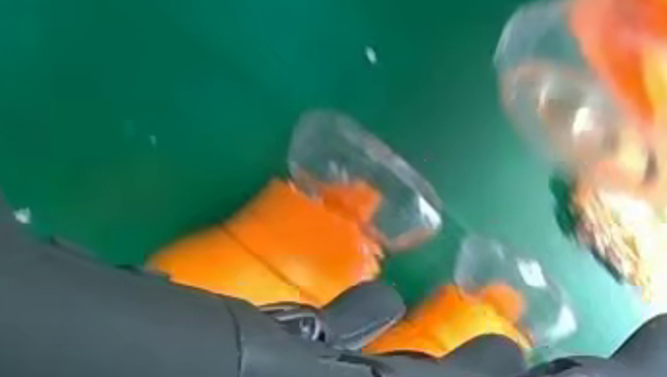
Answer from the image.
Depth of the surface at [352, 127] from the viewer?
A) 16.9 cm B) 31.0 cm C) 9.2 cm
B)
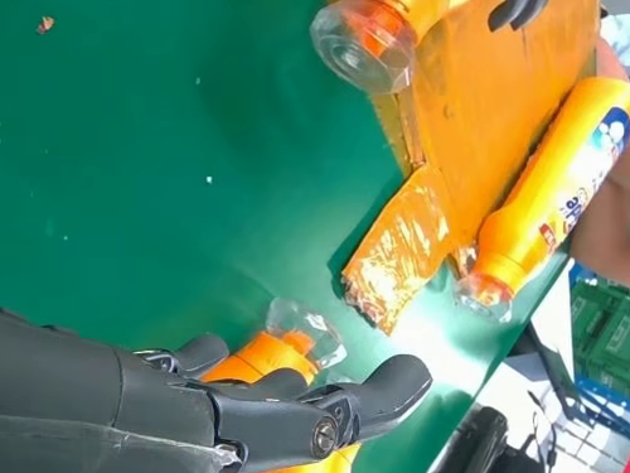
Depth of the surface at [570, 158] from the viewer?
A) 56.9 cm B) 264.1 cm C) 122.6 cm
A)
